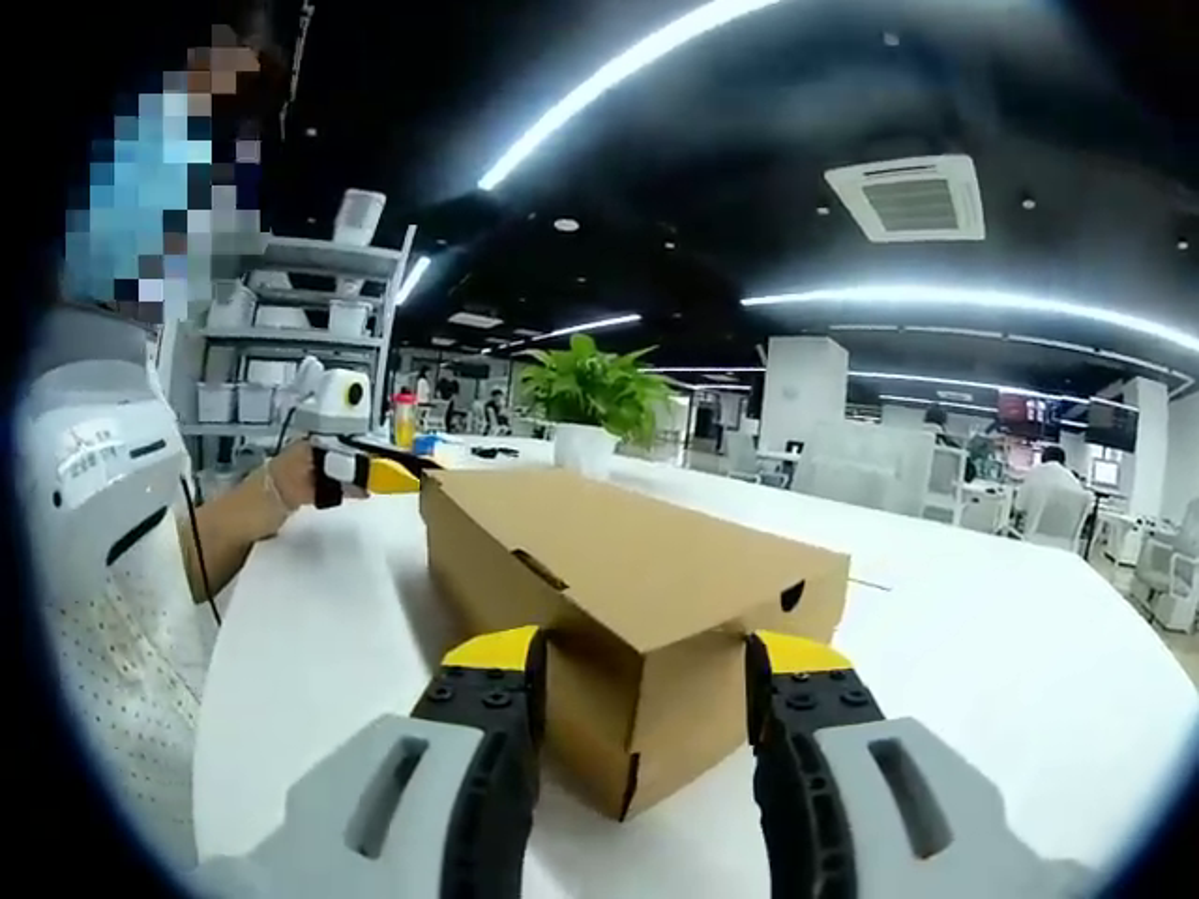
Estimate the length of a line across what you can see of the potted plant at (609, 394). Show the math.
Actual size ~ 26.5 cm
Edges: (549, 420), (656, 375)
Size in the image = sqrt((656 - 549)**2 + (420 - 375)**2) = 116 px
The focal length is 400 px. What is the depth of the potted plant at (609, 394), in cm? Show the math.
Distance = focal length * actual size / size in the image = 400 * 26.5 / 116 = 91.4 cm
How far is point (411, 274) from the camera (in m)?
3.761
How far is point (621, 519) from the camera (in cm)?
20.6
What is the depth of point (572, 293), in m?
4.527
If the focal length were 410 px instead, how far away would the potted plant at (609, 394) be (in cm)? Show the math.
Distance = focal length * actual size / size in the image = 410 * 26.5 / 116 = 93.7 cm
